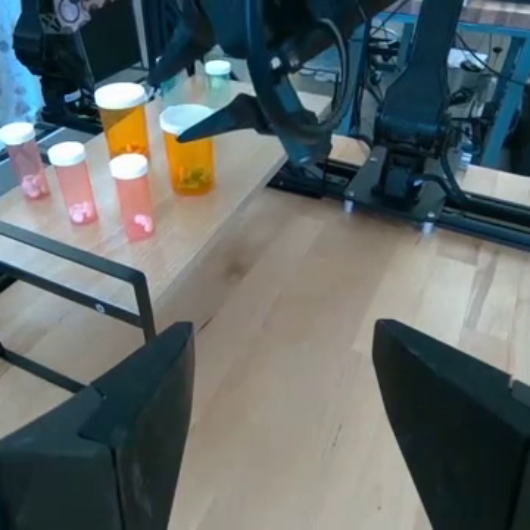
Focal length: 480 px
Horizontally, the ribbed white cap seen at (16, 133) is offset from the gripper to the left.
